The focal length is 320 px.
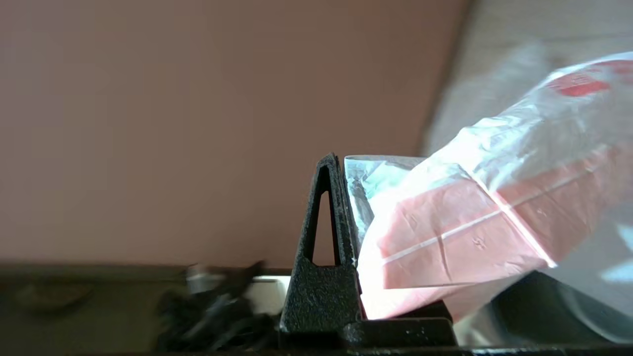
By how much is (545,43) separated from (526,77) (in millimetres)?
171

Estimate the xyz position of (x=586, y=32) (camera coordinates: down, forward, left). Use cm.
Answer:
(-33.8, 73.9, -62.0)

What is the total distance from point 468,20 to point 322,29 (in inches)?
20.07

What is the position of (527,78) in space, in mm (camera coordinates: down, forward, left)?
(-228, 723, -474)

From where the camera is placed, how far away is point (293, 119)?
789 mm

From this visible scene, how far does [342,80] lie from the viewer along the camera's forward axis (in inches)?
32.40

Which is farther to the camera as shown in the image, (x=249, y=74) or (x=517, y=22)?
(x=517, y=22)

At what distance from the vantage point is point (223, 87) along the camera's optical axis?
0.71 meters

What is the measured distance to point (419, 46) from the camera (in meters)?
0.91

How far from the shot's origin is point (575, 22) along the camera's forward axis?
2.497 feet

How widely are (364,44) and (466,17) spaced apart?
1.246 ft

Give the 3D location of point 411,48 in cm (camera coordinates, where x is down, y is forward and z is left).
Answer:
(-36.7, 90.2, -26.2)

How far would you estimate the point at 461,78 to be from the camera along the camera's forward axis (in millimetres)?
992

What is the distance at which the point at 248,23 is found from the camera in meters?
0.68

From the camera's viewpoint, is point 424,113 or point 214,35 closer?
point 214,35

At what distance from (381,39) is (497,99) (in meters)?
0.33

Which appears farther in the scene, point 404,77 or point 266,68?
point 404,77

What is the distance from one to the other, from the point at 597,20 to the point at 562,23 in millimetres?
72

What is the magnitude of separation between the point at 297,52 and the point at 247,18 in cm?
13.1

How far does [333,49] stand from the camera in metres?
0.79

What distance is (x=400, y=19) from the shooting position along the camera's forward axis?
2.819 ft
